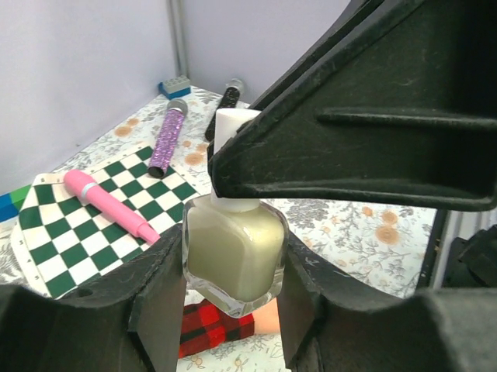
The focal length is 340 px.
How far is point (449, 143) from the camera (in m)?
0.098
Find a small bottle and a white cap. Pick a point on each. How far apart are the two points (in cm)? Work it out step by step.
Small bottle: pixel (235, 230), depth ≈ 10.7 cm
White cap: pixel (231, 116), depth ≈ 10.2 cm
Offset across the image ≈ 3.6 cm
Depth offset = 10.7 − 10.2 = 0.5 cm
Total distance = √(offset across the image² + depth offset²) = √(3.6² + 0.5²) = 3.6 cm
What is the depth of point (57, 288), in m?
0.511
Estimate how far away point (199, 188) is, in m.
0.656
